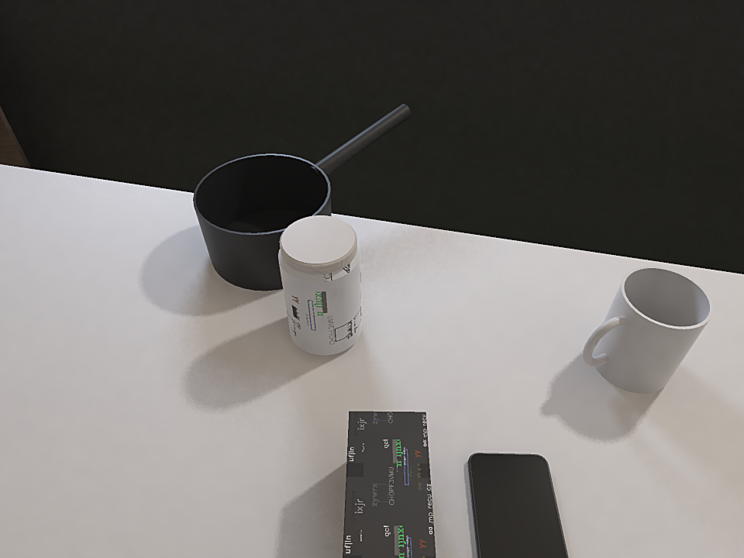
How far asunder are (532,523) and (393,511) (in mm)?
149

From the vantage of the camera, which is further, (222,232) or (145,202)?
(145,202)

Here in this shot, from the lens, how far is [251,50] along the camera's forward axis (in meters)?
0.985

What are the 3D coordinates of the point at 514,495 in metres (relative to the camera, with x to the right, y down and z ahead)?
(0.130, 0.198, 0.502)

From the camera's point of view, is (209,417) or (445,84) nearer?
(209,417)

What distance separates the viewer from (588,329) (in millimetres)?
652

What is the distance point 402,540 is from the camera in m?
0.399

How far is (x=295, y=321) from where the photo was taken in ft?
1.942

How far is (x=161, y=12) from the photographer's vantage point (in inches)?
38.29

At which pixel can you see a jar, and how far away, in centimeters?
(322, 284), 53.6 centimeters

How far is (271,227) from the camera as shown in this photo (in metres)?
0.778

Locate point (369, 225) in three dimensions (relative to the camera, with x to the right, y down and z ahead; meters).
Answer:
(-0.004, -0.076, 0.788)

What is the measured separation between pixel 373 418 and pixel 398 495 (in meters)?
0.070

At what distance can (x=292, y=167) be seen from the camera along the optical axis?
752 millimetres

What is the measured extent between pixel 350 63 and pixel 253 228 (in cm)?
37.8

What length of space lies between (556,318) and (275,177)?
1.376 feet

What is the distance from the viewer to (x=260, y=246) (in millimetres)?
640

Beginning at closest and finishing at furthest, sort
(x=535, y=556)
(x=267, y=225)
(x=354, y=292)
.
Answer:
(x=535, y=556), (x=354, y=292), (x=267, y=225)
